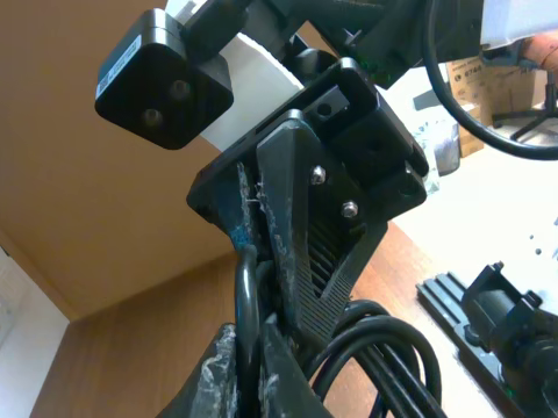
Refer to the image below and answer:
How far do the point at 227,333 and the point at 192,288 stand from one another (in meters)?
0.803

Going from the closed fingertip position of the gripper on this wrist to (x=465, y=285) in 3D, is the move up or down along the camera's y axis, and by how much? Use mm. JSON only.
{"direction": "down", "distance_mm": 77}

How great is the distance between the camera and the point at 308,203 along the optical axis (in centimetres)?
15.3

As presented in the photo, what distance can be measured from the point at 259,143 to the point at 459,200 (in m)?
2.241

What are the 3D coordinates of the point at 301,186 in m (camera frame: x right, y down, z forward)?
(0.008, -0.008, 0.142)

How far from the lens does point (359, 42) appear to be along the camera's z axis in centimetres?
20.0

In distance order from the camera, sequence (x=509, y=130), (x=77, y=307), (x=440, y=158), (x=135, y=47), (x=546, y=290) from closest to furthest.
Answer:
(x=135, y=47) → (x=546, y=290) → (x=77, y=307) → (x=440, y=158) → (x=509, y=130)

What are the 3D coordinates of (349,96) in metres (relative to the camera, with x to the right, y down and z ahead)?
(0.029, -0.046, 0.157)

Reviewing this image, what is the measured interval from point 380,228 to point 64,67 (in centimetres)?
74.4

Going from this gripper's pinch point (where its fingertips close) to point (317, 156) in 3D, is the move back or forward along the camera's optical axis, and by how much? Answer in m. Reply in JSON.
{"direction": "forward", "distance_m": 0.059}

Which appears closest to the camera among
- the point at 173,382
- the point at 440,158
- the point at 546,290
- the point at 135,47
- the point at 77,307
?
the point at 135,47

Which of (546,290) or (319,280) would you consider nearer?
(319,280)

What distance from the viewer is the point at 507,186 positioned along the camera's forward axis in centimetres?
210.3

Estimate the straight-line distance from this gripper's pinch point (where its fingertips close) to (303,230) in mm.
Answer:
51

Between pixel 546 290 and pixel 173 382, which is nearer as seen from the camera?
pixel 546 290

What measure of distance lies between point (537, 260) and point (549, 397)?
15.2 centimetres

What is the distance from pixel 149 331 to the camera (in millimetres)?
777

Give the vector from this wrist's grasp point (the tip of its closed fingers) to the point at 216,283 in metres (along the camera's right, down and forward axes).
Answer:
(-0.132, 0.133, 0.738)

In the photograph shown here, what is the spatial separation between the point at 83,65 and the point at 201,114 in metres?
0.681

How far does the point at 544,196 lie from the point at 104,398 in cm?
209.5

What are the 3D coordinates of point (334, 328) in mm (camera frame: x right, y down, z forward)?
(19, 41, 132)

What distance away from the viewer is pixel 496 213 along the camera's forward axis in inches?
76.93

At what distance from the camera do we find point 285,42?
0.207 meters

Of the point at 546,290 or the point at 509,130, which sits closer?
the point at 546,290

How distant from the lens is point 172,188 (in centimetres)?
83.2

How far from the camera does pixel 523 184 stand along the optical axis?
206.9cm

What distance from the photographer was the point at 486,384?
0.458m
